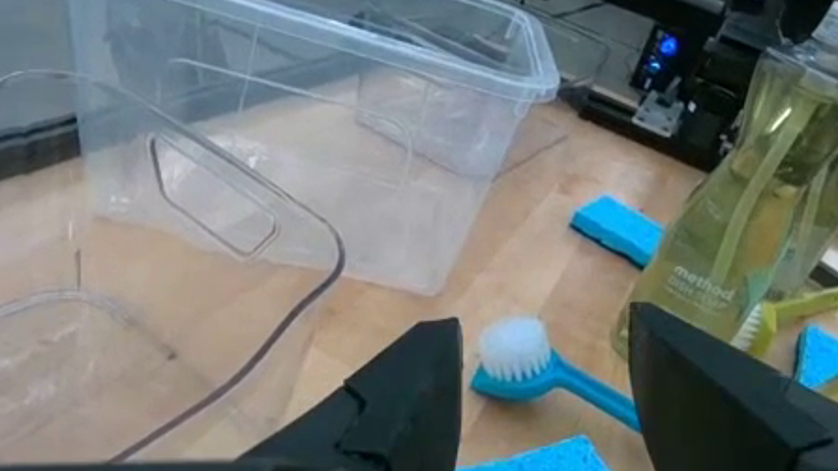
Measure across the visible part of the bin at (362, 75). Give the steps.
True span ≈ 21.9 cm
Edges: (71, 23), (501, 163)
Span in the image = sqrt((501 - 71)^2 + (163 - 23)^2) = 452 px
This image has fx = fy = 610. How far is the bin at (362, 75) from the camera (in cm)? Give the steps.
Depth = focal length * true span / span in the image = 610 * 21.9 / 452 = 29.6 cm
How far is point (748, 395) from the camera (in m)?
0.07
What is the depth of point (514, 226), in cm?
46.9
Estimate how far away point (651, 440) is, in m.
0.10
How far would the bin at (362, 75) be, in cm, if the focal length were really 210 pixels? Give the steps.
Depth = focal length * true span / span in the image = 210 * 21.9 / 452 = 10.2 cm
